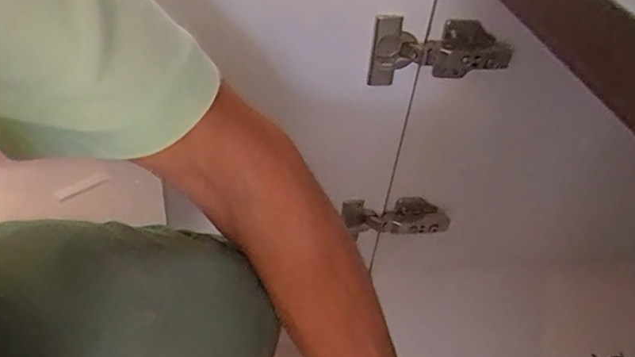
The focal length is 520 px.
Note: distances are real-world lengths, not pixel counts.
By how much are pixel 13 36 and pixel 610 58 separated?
264mm

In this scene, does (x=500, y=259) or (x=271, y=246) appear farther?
(x=500, y=259)

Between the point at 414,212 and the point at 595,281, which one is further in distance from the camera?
the point at 595,281

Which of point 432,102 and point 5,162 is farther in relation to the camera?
point 5,162

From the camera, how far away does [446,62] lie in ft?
1.530

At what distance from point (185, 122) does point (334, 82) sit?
10.08 inches

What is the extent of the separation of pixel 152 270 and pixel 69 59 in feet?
0.372

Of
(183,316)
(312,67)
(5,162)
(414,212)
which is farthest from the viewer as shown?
(5,162)

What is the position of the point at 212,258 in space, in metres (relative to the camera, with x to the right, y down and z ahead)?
(-0.058, 0.044, 0.287)

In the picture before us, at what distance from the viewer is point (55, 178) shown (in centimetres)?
88.7

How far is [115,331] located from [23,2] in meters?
0.158

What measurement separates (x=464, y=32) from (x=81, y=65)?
357 mm

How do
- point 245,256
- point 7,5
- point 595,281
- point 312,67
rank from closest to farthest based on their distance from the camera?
1. point 7,5
2. point 245,256
3. point 312,67
4. point 595,281

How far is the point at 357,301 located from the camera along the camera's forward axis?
0.979ft

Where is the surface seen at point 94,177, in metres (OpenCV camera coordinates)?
(-0.374, -0.002, 0.875)

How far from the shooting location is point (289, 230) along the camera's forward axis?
28.2 centimetres

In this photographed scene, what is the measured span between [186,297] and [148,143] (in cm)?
8.0

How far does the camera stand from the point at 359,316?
299 millimetres

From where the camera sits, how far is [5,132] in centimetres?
26.7

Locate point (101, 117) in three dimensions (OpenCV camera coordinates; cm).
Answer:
(-9.7, -2.7, 23.3)

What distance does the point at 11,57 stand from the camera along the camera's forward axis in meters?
0.210

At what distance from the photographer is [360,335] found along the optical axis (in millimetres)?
299

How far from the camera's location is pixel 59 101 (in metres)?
0.224
